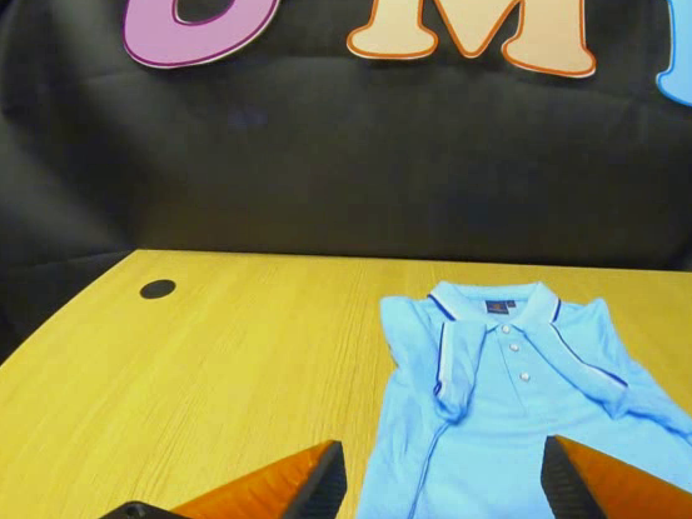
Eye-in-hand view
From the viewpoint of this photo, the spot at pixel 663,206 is 48.8 cm away.
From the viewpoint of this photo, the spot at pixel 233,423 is 29.6 cm away.
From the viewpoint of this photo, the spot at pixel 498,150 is 49.6 cm away.
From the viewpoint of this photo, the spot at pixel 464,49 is 43.6 cm away.
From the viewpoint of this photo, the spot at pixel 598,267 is 55.5 cm away.
